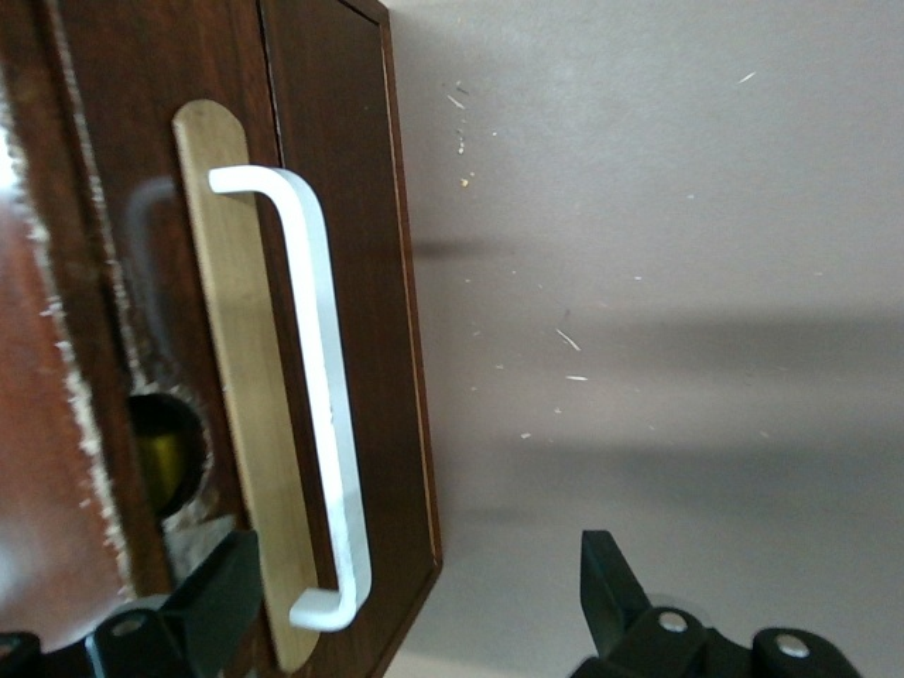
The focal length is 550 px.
From the jaws, how far left or right is the handle? (Unit: millimeters) 38 left
To aim the TCP right at the handle, is that up or down in the image? down
How far away along the pointing direction is the handle from the gripper fingertips? (Unit: millimeters) 29
